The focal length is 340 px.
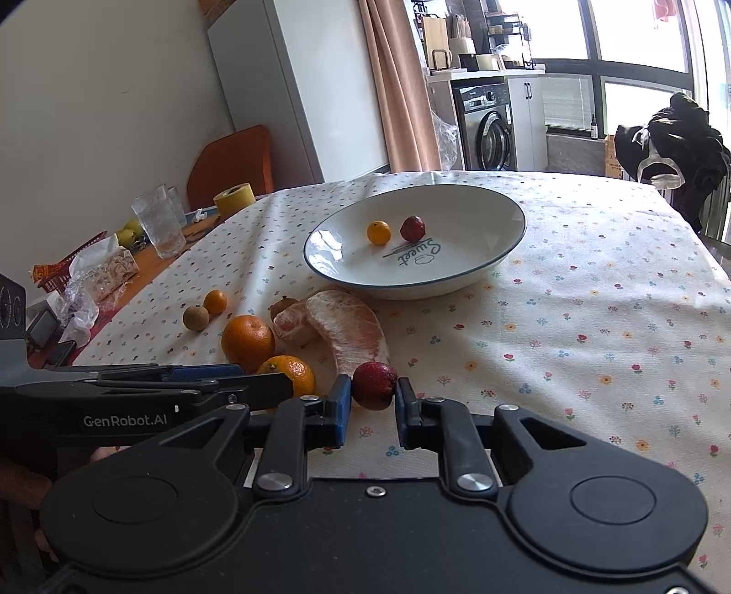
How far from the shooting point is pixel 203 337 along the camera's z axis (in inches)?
11.81

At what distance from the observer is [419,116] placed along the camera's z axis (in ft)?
3.99

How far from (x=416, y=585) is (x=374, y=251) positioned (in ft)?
1.07

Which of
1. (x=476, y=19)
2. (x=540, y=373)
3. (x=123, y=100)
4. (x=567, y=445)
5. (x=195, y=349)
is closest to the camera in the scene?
(x=567, y=445)

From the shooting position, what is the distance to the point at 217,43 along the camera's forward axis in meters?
1.00

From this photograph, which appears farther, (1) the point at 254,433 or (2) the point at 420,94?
(2) the point at 420,94

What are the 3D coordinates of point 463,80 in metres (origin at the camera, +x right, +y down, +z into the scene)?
(0.449, -1.133, 1.437)

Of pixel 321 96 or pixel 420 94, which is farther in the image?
pixel 420 94

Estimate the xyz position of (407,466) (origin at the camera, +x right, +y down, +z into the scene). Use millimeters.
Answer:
(17, 86, 164)

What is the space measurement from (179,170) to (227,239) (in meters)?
1.01

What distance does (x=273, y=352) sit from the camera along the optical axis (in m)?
0.24

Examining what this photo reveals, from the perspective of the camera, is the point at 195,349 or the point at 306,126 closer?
the point at 195,349

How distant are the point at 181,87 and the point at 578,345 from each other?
1.58 m

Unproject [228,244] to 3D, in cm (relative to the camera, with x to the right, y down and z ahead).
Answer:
(-22.6, -8.7, 48.4)

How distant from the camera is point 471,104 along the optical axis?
1.51m

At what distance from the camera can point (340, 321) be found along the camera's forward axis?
0.23 m

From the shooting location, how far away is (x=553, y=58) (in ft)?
6.18

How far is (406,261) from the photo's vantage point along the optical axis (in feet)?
1.04

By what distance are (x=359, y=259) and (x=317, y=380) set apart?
0.15m

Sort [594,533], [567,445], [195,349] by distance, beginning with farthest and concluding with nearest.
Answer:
[195,349]
[567,445]
[594,533]

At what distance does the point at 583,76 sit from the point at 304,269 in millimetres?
2795

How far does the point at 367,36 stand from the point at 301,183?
2.096ft

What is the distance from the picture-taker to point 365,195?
507mm
